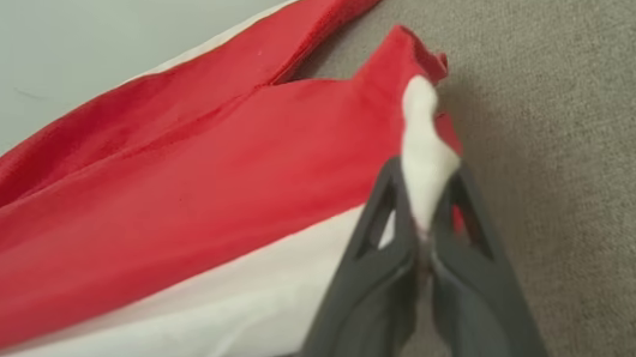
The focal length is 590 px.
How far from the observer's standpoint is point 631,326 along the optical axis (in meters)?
0.124

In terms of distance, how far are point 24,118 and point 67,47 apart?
15.5 centimetres

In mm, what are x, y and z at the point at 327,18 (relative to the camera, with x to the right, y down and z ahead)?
(4, -78, 286)

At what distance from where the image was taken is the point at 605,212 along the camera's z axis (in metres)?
0.142

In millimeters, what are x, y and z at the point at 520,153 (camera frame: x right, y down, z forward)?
(61, -7, 171)

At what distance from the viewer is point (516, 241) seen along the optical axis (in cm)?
15.6

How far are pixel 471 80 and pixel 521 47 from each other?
0.022 meters

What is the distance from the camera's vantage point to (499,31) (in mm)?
210

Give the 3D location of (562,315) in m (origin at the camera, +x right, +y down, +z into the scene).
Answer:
(0.058, 0.034, 0.137)

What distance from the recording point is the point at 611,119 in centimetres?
15.4

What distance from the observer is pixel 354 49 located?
10.85 inches

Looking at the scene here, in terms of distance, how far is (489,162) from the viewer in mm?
178

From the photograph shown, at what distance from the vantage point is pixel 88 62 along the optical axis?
691 millimetres

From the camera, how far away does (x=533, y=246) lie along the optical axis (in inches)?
5.99
